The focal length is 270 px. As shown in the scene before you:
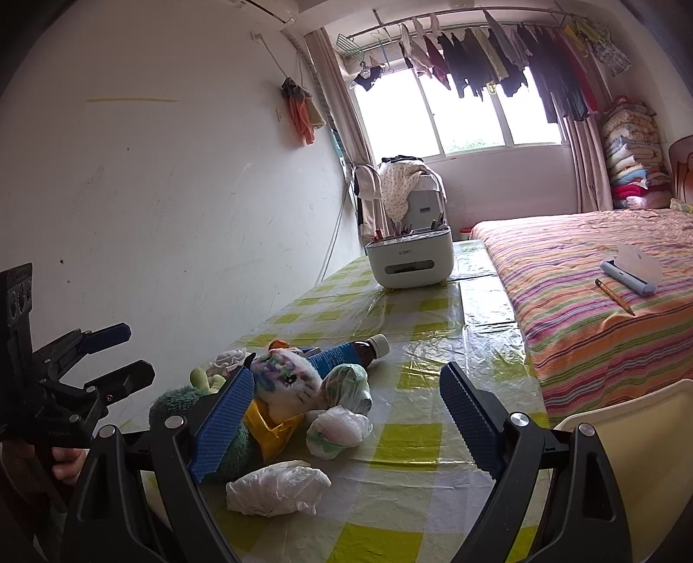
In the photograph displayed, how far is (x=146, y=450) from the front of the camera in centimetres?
5.5

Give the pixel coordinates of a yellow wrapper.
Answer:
(270, 427)

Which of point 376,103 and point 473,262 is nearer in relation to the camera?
point 473,262

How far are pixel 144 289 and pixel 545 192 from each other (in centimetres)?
316.4

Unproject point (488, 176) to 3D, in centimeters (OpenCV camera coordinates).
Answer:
(145.0, -121.0, 226.3)

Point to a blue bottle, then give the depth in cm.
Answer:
(346, 352), 32.6 cm

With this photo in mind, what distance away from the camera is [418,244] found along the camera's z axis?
552 mm

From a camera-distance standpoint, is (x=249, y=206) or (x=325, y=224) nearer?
(x=249, y=206)

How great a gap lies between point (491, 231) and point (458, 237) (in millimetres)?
1465

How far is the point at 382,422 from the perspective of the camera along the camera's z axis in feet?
0.80

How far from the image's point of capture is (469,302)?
18.07 inches

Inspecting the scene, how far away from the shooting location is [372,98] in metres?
2.36

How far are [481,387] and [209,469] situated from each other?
0.864ft

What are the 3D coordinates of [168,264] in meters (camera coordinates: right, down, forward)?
(-0.494, -0.082, 0.618)

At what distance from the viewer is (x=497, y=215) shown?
235.7 centimetres

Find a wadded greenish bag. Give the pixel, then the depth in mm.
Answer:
(346, 385), 233 mm

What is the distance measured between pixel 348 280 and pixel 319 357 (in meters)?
0.55

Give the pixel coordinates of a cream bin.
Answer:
[641, 441]

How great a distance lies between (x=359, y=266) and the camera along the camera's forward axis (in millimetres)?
1027

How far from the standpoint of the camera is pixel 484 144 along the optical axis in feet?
7.20

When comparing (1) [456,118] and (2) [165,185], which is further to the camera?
(1) [456,118]
